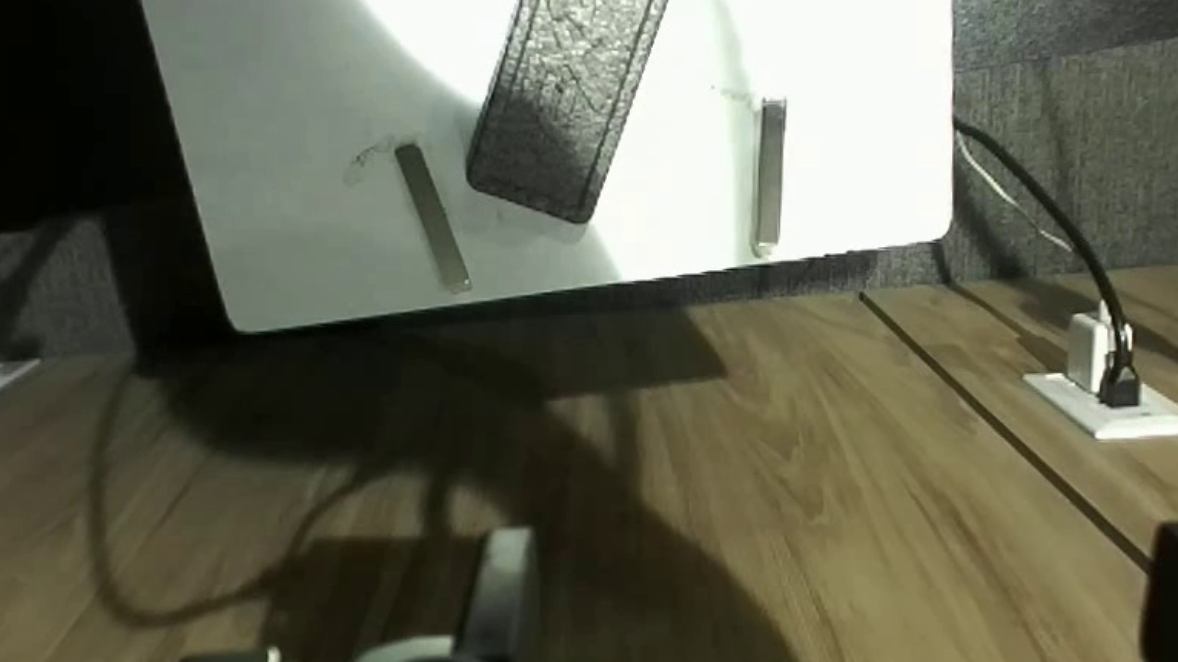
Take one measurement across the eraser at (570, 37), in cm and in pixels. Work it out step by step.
True size ≈ 5.1 cm
Edge pixels: (513, 18), (647, 63)
Size in the image = √((647 - 513)² + (63 - 18)²) = 141 px
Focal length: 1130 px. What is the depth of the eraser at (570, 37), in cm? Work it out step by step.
Depth = focal length × true size / size in the image = 1130 × 5.1 / 141 = 40.9 cm
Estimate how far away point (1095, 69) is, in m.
1.211
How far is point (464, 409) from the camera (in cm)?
97.5
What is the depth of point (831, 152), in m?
0.439
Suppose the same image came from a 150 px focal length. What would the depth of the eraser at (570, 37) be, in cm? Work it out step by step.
Depth = focal length × true size / size in the image = 150 × 5.1 / 141 = 5.4 cm
